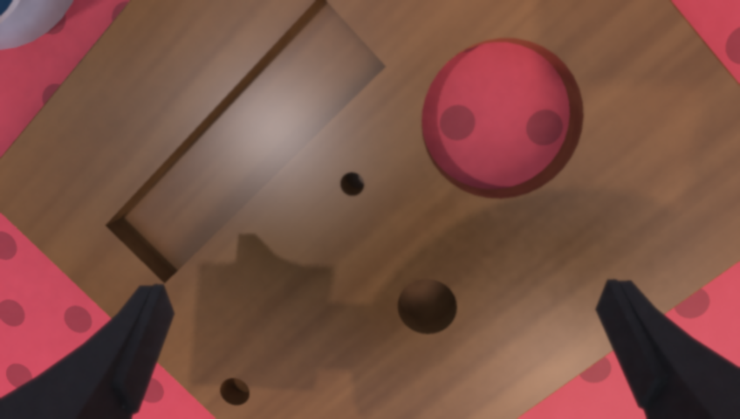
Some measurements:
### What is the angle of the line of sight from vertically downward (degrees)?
15

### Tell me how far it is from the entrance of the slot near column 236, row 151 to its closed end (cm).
0.6

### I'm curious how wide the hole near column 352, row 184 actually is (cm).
0.5

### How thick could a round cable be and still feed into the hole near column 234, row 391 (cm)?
0.8

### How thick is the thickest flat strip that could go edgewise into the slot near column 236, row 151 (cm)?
2.0

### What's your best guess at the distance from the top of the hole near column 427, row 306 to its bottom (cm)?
0.7

